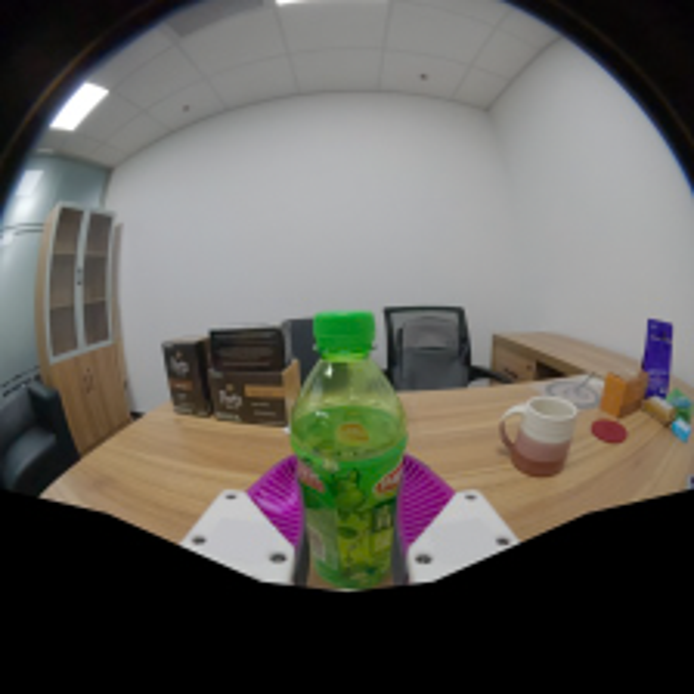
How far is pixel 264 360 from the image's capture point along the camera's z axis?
414 mm

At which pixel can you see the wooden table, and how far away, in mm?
(156,466), 279 mm

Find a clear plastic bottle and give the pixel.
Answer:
(348, 466)

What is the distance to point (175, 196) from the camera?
1.536 metres

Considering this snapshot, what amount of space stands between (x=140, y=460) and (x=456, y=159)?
217.3 centimetres

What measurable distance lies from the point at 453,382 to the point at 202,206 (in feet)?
6.428

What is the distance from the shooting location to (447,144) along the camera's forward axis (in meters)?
1.430

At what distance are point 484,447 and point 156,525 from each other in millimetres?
423

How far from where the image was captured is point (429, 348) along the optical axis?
44.44 inches

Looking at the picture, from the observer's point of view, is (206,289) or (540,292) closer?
(540,292)

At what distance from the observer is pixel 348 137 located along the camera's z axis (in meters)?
1.452

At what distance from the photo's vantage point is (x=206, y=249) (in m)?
1.614

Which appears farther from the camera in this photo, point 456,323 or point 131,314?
point 131,314

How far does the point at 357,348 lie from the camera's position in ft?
0.331

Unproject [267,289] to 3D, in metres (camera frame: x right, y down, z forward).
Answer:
(-0.516, -0.356, 1.653)

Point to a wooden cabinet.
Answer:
(88,311)

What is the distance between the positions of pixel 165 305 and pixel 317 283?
119.4 centimetres

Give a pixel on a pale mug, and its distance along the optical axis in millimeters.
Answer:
[546,432], 229 millimeters

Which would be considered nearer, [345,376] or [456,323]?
[345,376]

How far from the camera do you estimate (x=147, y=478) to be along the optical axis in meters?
0.247

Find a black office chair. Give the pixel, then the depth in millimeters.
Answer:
[429,339], 1140 millimeters

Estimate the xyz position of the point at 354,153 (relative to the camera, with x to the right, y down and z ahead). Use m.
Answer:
(0.040, -1.287, 1.477)
